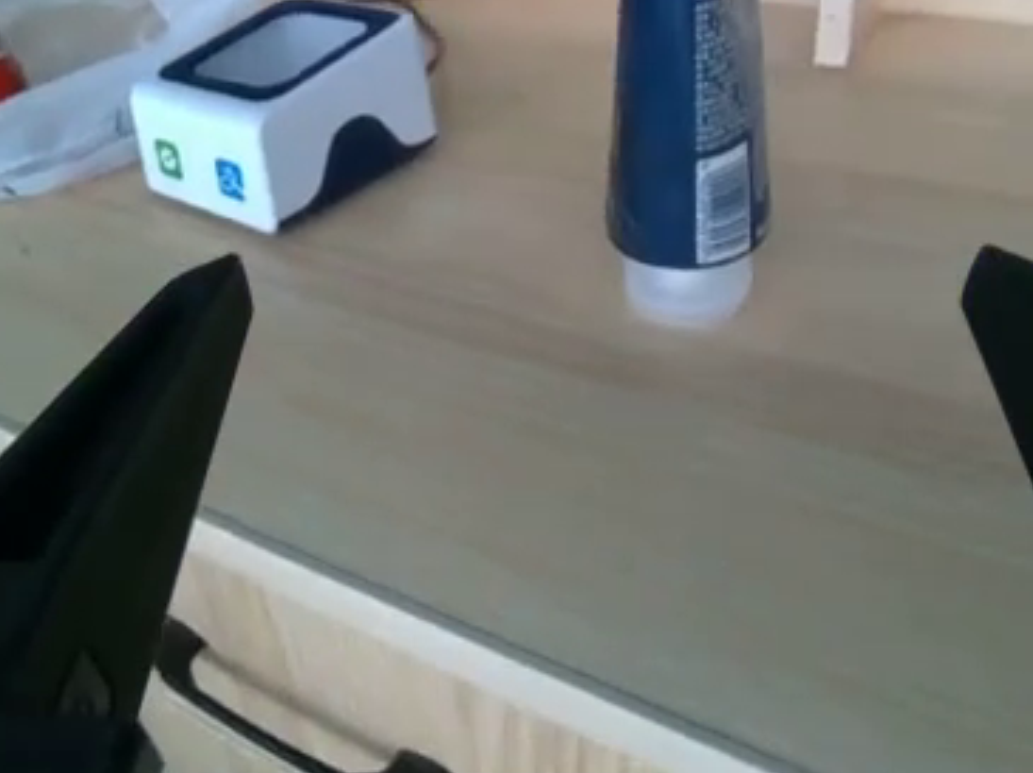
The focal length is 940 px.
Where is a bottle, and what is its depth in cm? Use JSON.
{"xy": [691, 154], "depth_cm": 28.4}
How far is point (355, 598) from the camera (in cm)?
26.0
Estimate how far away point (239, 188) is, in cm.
40.8
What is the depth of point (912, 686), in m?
0.225
